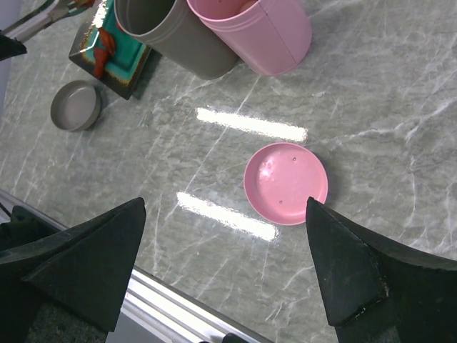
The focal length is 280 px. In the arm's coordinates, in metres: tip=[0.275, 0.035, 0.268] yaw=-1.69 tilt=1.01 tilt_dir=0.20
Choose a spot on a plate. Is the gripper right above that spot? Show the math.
Plate: pixel (284, 174)
Going straight down, the gripper lands at: (316, 193)
Offset right in the picture ≈ -0.040 m
Offset up in the picture ≈ 0.025 m
Picture right, in the arm's axes = (cos(yaw), sin(yaw)) = (cos(-1.69), sin(-1.69)) = (-0.119, -0.993)
Picture up, in the arm's axes = (-sin(yaw), cos(yaw)) = (0.993, -0.119)
Move = offset right × picture right + offset up × picture up = -0.040 × (-0.119, -0.993) + 0.025 × (0.993, -0.119) = (0.030, 0.037) m
New position = tip + move = (0.275, 0.035) + (0.030, 0.037) = (0.305, 0.072) m
Distance to move = √(0.030² + 0.037²) = 0.048 m
Lined up (within 0.02 m)? 0.048 ≥ 0.02, so no
